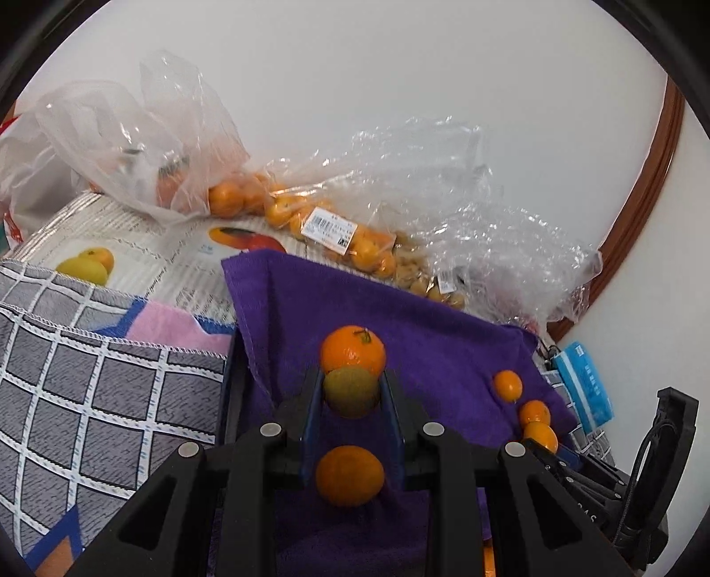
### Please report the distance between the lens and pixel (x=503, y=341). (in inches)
Roughly 11.7 in from the viewpoint.

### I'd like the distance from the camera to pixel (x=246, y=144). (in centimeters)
29.6 cm or so.

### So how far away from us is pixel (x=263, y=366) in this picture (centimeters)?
Around 13.7 cm.

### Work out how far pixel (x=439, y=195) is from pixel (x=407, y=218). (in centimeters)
The distance is about 5.5 cm.

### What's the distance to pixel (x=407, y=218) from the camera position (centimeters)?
Roughly 32.6 cm.

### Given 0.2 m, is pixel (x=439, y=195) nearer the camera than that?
No.

